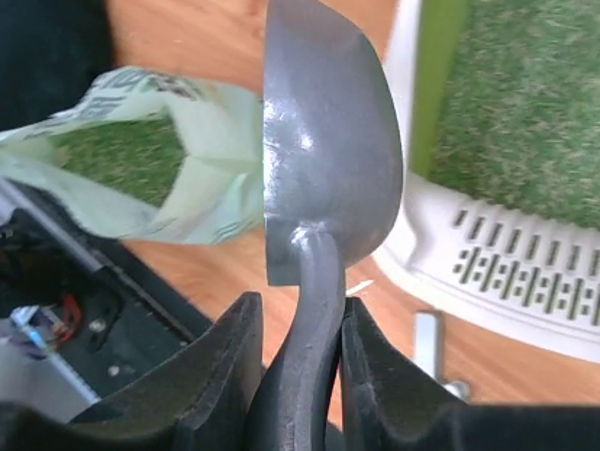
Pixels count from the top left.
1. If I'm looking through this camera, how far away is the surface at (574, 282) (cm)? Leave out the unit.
32.5
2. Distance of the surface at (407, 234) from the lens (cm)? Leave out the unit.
36.2
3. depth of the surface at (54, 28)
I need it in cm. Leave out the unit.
59.6
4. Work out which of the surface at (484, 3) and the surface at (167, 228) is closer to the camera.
surface at (167, 228)
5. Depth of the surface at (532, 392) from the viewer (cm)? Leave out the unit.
41.5
